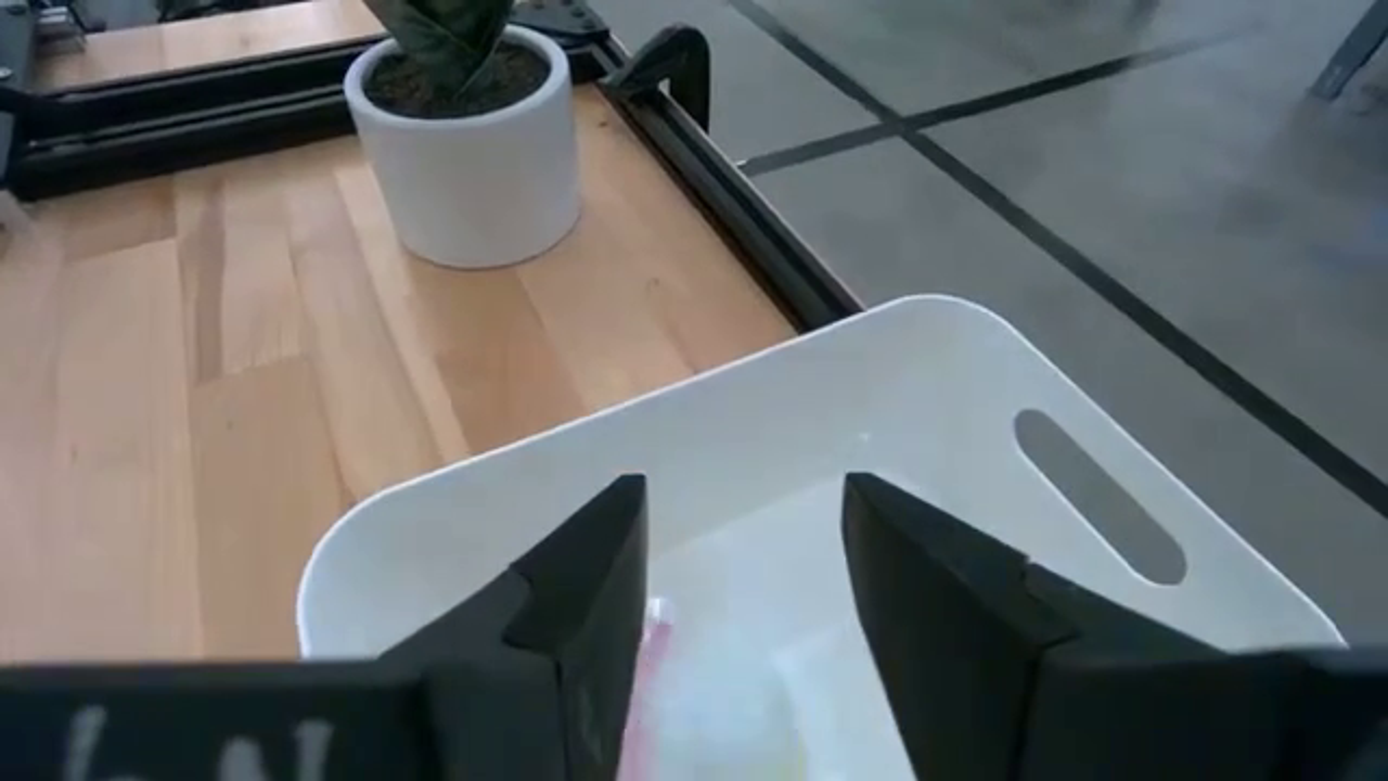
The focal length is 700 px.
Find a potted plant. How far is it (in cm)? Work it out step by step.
Position in the image: (460, 98)
Edge pixels: (361, 138), (573, 125)
Size in the image = sqrt((573 - 361)^2 + (138 - 125)^2) = 212 px
Actual size: about 9.0 cm
Depth = focal length * actual size / size in the image = 700 * 9.0 / 212 = 29.7 cm
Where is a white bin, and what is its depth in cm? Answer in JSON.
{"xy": [890, 398], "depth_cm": 21.9}
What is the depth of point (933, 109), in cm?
198.8
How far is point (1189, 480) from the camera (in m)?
1.22
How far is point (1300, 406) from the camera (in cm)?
133.2
